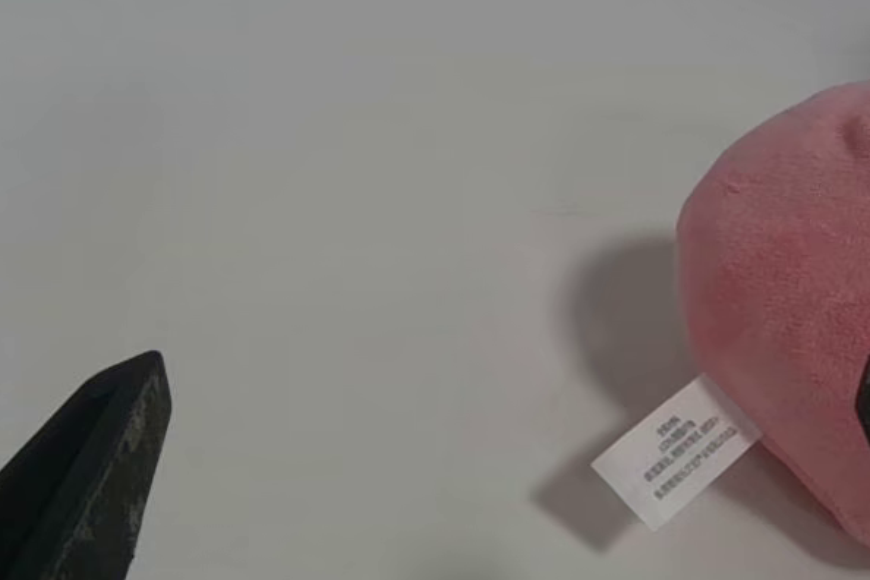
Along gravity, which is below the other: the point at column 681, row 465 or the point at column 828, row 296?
It's the point at column 681, row 465.
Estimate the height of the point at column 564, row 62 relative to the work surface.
Its height is 0.000 meters.
